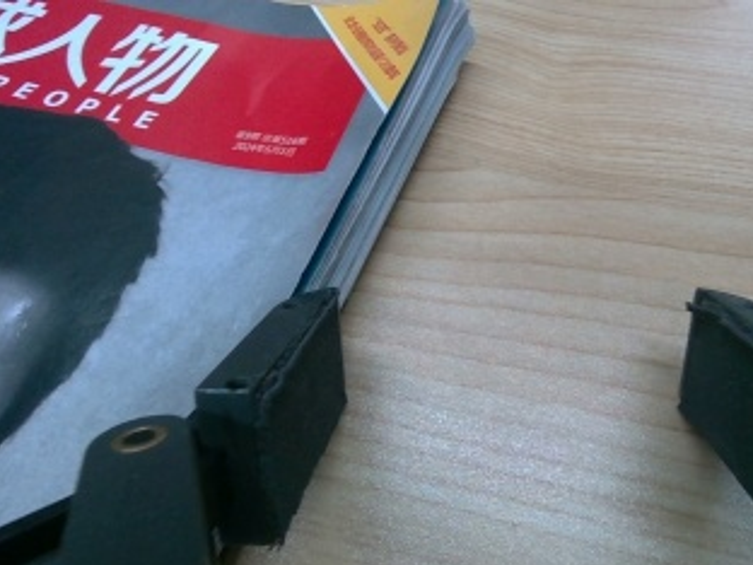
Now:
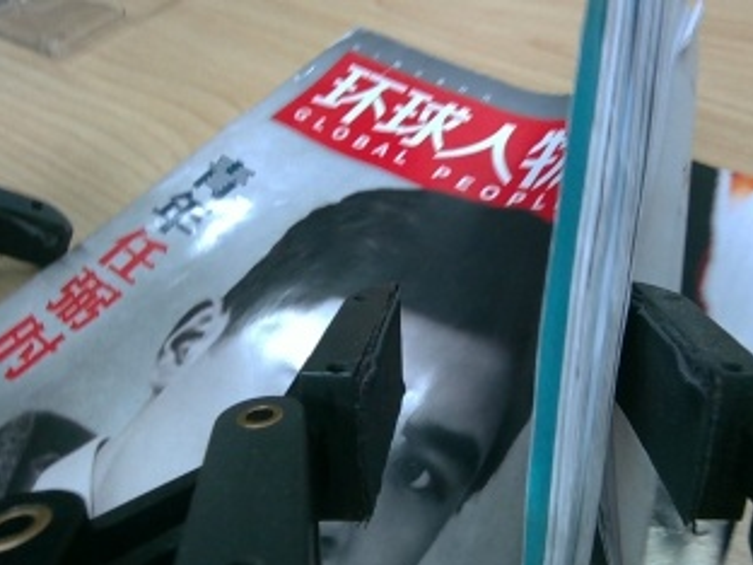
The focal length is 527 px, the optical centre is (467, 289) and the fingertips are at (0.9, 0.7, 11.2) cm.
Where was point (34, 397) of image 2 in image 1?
out of view
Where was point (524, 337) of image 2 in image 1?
[76, 275]
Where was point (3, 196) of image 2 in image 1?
out of view
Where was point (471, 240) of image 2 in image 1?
[24, 155]
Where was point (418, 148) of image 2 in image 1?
out of view
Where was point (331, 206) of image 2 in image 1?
out of view
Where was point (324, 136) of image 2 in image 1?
out of view
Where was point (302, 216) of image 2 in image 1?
out of view
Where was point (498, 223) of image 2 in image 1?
[61, 131]
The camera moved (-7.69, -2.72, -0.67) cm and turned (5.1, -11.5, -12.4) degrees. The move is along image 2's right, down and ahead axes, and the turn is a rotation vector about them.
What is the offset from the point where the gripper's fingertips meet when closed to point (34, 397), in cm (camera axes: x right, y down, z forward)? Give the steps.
In image 1: out of view, so can't triangulate
Depth: about 14.2 cm
Right of the camera = (x - centre x) * depth / focal length = (34 - 467) * 14.2 / 527 = -11.7 cm
Down from the camera = (y - centre y) * depth / focal length = (397 - 289) * 14.2 / 527 = 2.9 cm
From the fingertips = (right, down, depth) - fingertips = (-11.7, 2.9, 14.2) - (0.9, 0.7, 11.2) = (-12.6, 2.2, 3.0) cm
If I closed now, would that point be between the fingertips? no
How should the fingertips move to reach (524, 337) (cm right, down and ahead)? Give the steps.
In image 1: (76, 275)
Lens distortion: small
With the camera's turn undone = (76, 275) rotated by (-5.1, 11.5, 12.4) degrees = (227, 257)
Parallax in x = 227 - 524 = -297 px
Pixels from centre = 227 - 467 = -240 px
Depth = (focal length * move right - pixels from centre * move ahead) / parallax = (527 * (-7.69) - (-240) * (-0.67)) / (-297) = (-4052.63 - 160.8) / (-297) = -4213.43 / (-297) = 14.2 cm
Right of the camera = (x - centre x) * depth / focal length = (524 - 467) * 14.2 / 527 = 1.5 cm
Down from the camera = (y - centre y) * depth / focal length = (337 - 289) * 14.2 / 527 = 1.3 cm
From the fingertips = (right, down, depth) - fingertips = (1.5, 1.3, 14.2) - (0.9, 0.7, 11.2) = (0.6, 0.6, 3.0) cm
If I closed now, would that point be between the fingertips? no
